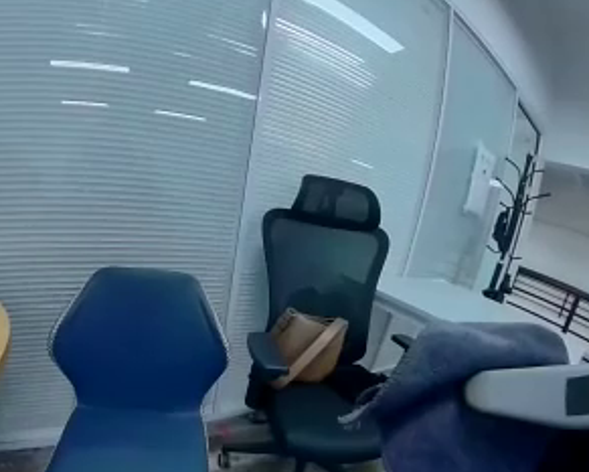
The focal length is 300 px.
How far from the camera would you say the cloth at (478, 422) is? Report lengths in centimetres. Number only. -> 15.2
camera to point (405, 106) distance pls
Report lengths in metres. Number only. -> 1.531
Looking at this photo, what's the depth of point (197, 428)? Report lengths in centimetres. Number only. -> 64.1
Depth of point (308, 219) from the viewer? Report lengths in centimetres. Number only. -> 114.5
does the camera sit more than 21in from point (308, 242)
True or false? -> true
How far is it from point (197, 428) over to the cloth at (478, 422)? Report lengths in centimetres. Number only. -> 71.5
